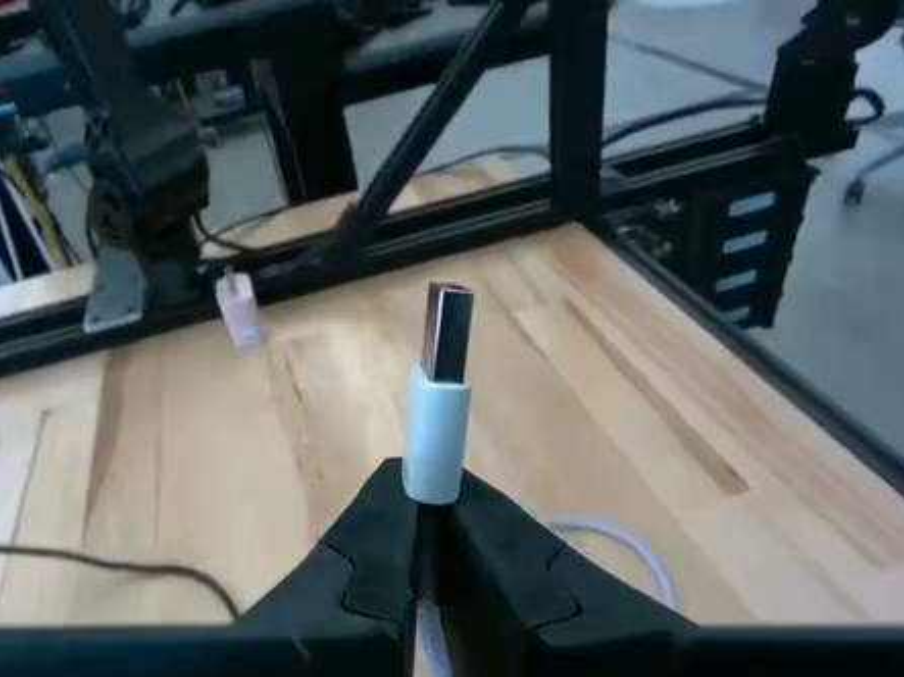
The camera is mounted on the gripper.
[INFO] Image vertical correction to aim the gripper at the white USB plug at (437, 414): Up.
